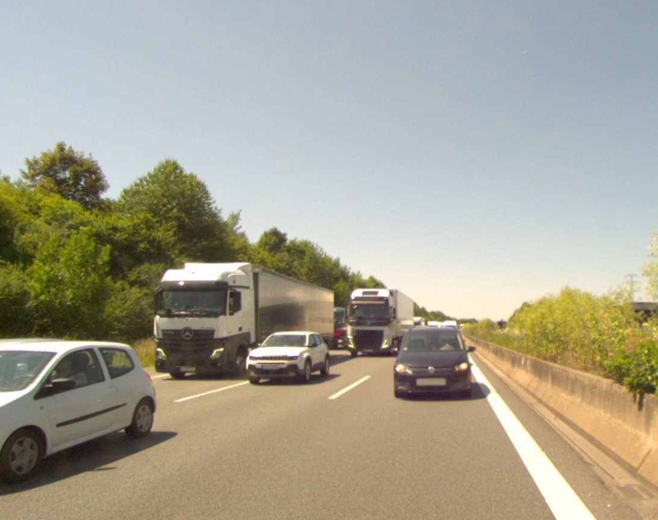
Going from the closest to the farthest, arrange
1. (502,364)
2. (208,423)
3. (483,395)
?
(208,423), (483,395), (502,364)

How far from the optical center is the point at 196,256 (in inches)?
1878

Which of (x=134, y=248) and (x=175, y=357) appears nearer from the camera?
(x=175, y=357)

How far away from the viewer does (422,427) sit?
29.2ft

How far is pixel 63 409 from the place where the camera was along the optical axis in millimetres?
7012

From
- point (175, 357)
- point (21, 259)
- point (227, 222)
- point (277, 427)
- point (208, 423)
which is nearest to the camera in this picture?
point (277, 427)

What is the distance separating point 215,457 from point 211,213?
1662 inches

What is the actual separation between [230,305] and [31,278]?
604 inches

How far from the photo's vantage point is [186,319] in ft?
60.9

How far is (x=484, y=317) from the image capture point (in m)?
45.2

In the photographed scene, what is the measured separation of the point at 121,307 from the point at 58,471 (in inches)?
1046

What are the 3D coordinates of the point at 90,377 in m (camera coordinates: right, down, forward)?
(-3.07, 1.63, 7.91)

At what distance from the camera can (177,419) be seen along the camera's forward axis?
11301 millimetres

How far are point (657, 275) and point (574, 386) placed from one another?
11.7 ft

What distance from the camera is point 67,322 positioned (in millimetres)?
28632

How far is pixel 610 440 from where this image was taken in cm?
602

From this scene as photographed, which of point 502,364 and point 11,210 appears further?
point 11,210

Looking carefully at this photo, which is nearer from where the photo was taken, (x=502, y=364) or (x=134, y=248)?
(x=502, y=364)

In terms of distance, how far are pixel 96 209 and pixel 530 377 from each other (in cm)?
3695

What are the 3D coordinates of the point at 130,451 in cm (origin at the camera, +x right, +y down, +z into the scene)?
(-276, 280, 829)

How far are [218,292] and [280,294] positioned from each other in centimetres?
526

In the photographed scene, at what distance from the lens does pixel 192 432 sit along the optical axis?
9552 millimetres

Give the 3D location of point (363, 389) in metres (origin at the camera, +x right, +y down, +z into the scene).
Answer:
(1.07, 3.62, 14.99)
